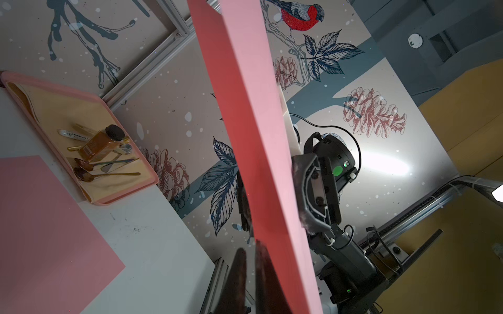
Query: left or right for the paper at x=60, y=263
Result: left
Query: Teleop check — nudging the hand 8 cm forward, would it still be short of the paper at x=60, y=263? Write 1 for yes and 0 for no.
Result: 1
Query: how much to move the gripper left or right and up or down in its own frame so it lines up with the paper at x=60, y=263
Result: 33.4 cm to the left, then 21.4 cm down
